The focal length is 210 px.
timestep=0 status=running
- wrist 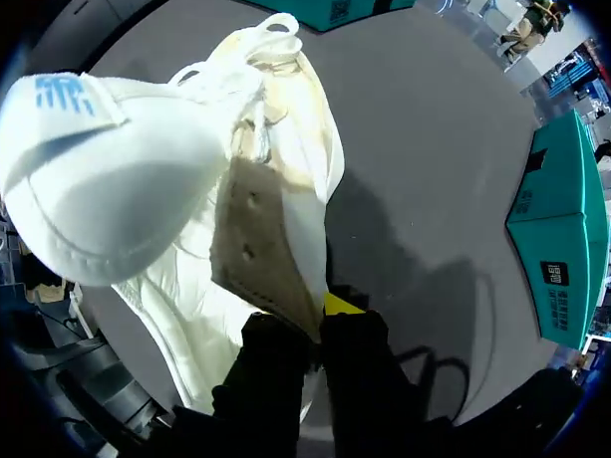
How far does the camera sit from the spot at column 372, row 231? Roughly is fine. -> approx. 8 in
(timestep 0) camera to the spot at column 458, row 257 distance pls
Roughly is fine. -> approx. 8 in
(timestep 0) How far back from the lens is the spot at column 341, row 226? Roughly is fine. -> approx. 8 in
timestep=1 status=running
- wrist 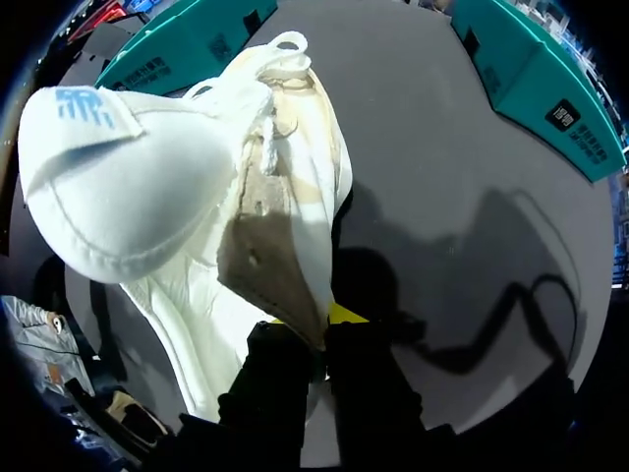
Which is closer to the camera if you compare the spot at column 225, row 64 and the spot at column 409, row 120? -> the spot at column 409, row 120
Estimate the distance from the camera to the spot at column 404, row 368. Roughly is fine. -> approx. 6 in
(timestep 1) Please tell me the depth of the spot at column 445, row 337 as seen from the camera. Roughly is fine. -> approx. 6 in
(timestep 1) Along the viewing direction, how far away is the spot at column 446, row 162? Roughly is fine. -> approx. 7 in
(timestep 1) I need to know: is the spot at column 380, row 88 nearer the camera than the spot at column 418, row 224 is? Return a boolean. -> false
